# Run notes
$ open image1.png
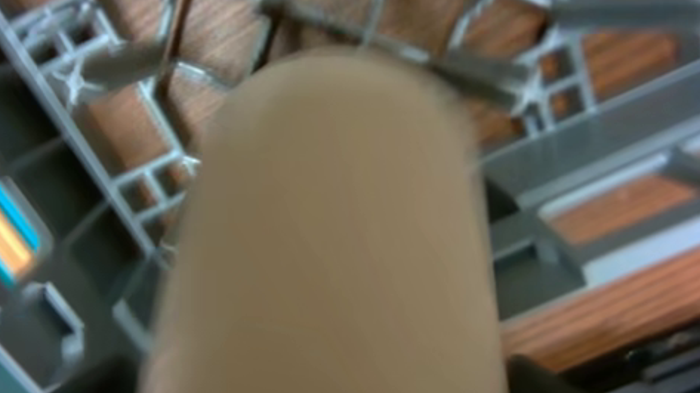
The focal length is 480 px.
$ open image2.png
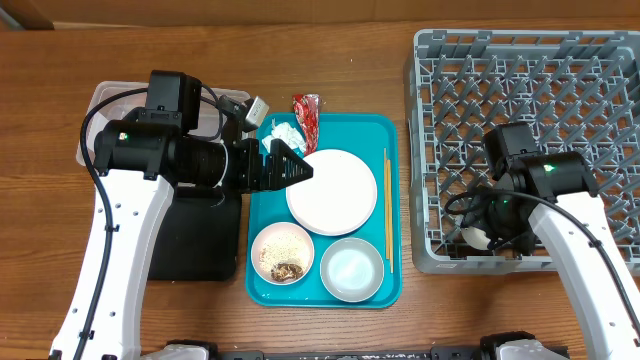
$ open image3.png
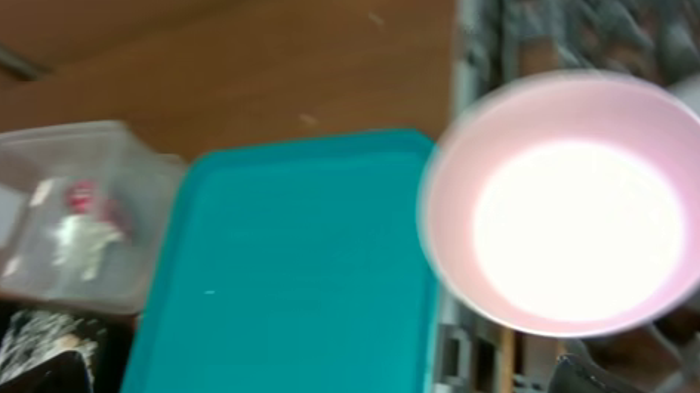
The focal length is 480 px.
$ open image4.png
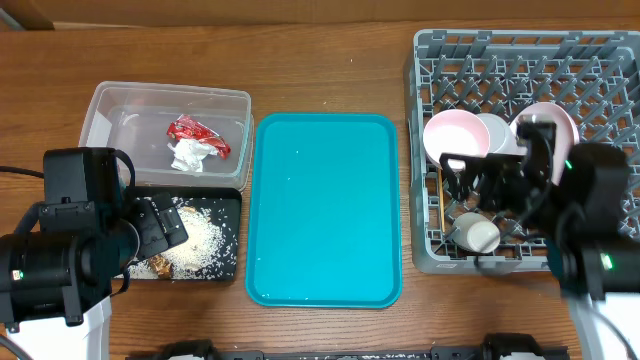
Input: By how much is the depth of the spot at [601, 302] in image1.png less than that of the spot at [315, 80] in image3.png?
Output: 9.0 in.
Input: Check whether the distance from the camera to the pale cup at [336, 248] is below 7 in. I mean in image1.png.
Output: Yes.
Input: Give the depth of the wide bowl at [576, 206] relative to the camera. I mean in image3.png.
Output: 9.1 in.
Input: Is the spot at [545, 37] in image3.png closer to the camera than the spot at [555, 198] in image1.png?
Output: No.
